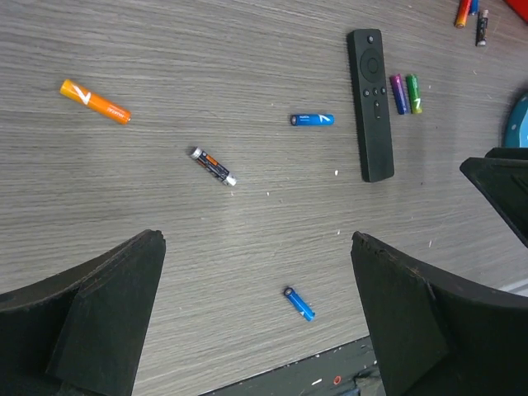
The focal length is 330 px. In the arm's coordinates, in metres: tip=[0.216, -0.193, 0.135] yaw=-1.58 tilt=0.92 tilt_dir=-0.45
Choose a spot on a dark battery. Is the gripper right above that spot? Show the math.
Dark battery: at (199, 154)
Going straight down, the gripper lands at: (183, 212)
Error right in the picture ≈ 0.010 m
Error up in the picture ≈ 0.045 m
Picture right, in the arm's axes = (cos(yaw), sin(yaw)) = (cos(-1.58), sin(-1.58)) = (-0.009, -1.000)
Picture up, in the arm's axes = (-sin(yaw), cos(yaw)) = (1.000, -0.009)
Move = error right × picture right + error up × picture up = 0.010 × (-0.009, -1.000) + 0.045 × (1.000, -0.009) = (0.045, -0.010) m
Target = tip + move = (0.216, -0.193) + (0.045, -0.010) = (0.261, -0.203) m
Length of the move = √(0.045² + (-0.010)²) = 0.046 m
Lined up (within 0.02 m)? 0.046 ≥ 0.02, so no
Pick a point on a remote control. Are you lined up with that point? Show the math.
Remote control: at (364, 41)
Going straight down, the gripper lands at: (183, 212)
Error right in the picture ≈ 0.172 m
Error up in the picture ≈ 0.157 m
Picture right, in the arm's axes = (cos(yaw), sin(yaw)) = (cos(-1.58), sin(-1.58)) = (-0.009, -1.000)
Picture up, in the arm's axes = (-sin(yaw), cos(yaw)) = (1.000, -0.009)
Move = error right × picture right + error up × picture up = 0.172 × (-0.009, -1.000) + 0.157 × (1.000, -0.009) = (0.155, -0.173) m
Target = tip + move = (0.216, -0.193) + (0.155, -0.173) = (0.371, -0.366) m
Length of the move = √(0.155² + (-0.173)²) = 0.232 m
Lined up (within 0.02 m)? 0.232 ≥ 0.02, so no
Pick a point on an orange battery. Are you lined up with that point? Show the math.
Orange battery: at (70, 88)
Going straight down, the gripper lands at: (183, 212)
Error right in the picture ≈ -0.074 m
Error up in the picture ≈ 0.083 m
Picture right, in the arm's axes = (cos(yaw), sin(yaw)) = (cos(-1.58), sin(-1.58)) = (-0.009, -1.000)
Picture up, in the arm's axes = (-sin(yaw), cos(yaw)) = (1.000, -0.009)
Move = error right × picture right + error up × picture up = -0.074 × (-0.009, -1.000) + 0.083 × (1.000, -0.009) = (0.084, 0.073) m
Target = tip + move = (0.216, -0.193) + (0.084, 0.073) = (0.300, -0.120) m
Length of the move = √(0.084² + 0.073²) = 0.111 m
Lined up (within 0.02 m)? 0.111 ≥ 0.02, so no
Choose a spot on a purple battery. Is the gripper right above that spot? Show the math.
Purple battery: at (397, 82)
Going straight down, the gripper lands at: (183, 212)
Error right in the picture ≈ 0.227 m
Error up in the picture ≈ 0.127 m
Picture right, in the arm's axes = (cos(yaw), sin(yaw)) = (cos(-1.58), sin(-1.58)) = (-0.009, -1.000)
Picture up, in the arm's axes = (-sin(yaw), cos(yaw)) = (1.000, -0.009)
Move = error right × picture right + error up × picture up = 0.227 × (-0.009, -1.000) + 0.127 × (1.000, -0.009) = (0.125, -0.228) m
Target = tip + move = (0.216, -0.193) + (0.125, -0.228) = (0.341, -0.421) m
Length of the move = √(0.125² + (-0.228)²) = 0.260 m
Lined up (within 0.02 m)? 0.260 ≥ 0.02, so no
